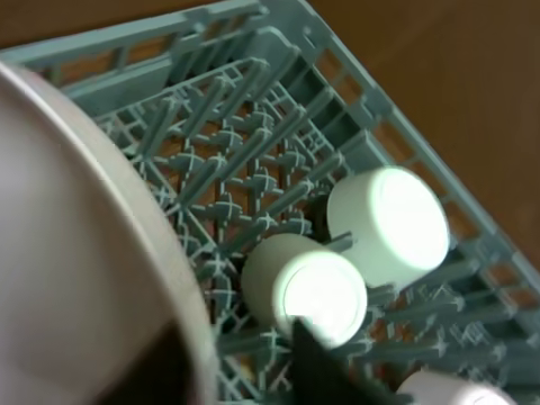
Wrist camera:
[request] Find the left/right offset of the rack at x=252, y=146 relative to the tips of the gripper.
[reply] For the fingers to line up with the rack at x=252, y=146, the hand should shift 0.4 in to the right.
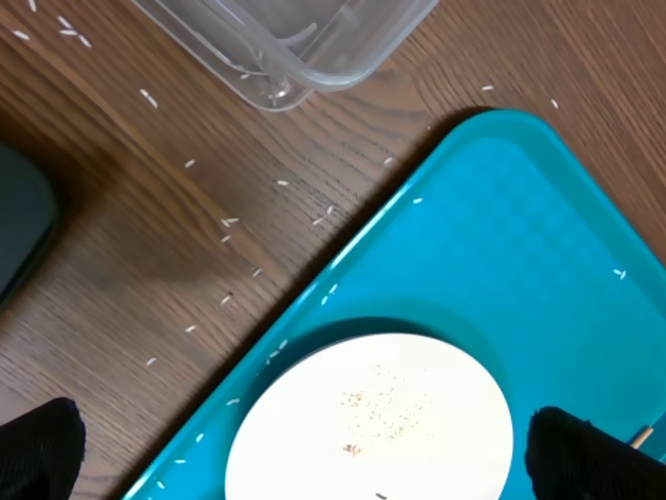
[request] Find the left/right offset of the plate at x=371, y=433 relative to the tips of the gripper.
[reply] For the fingers to line up with the plate at x=371, y=433, the hand should shift 1.6 in to the right.
